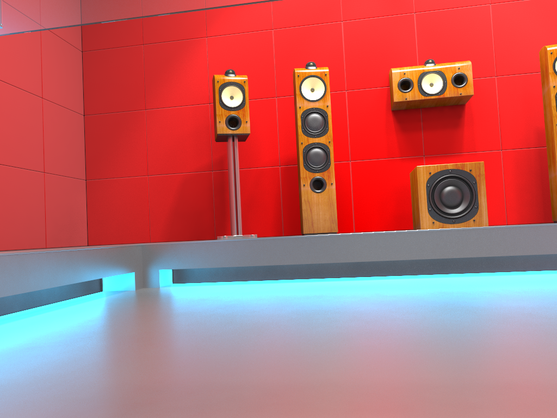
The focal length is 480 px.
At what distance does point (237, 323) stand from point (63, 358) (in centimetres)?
52

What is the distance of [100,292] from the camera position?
2.62 m

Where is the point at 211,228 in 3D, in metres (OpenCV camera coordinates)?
(-0.49, 0.14, 3.51)

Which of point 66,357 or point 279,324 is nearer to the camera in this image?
point 66,357

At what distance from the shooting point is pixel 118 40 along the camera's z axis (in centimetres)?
369

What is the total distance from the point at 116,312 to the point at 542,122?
9.46ft

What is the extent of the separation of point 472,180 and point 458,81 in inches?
37.8

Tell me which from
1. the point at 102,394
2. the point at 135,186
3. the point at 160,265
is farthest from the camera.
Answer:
the point at 135,186

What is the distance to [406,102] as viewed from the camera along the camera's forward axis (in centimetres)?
313

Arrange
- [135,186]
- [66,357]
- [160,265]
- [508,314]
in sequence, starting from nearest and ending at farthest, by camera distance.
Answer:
[66,357], [508,314], [160,265], [135,186]

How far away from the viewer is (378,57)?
11.1 feet

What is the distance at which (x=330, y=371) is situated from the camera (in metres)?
0.93

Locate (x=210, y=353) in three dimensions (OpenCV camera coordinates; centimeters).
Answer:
(-16, 34, 112)

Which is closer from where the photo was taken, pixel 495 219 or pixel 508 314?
pixel 508 314

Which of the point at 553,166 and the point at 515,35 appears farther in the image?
the point at 515,35

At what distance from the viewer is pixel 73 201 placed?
3506 millimetres

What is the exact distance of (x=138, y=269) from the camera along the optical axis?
2701 millimetres

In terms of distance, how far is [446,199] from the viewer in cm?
267

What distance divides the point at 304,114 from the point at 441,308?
5.32ft

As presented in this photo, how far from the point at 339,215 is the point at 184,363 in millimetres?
2426

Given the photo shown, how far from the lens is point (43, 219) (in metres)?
3.16

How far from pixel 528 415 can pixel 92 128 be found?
362 centimetres

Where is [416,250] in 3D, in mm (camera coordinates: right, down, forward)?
(721, 217, 2513)
